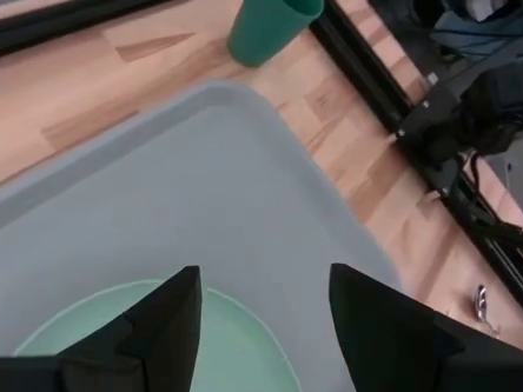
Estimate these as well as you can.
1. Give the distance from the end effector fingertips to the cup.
37.5 centimetres
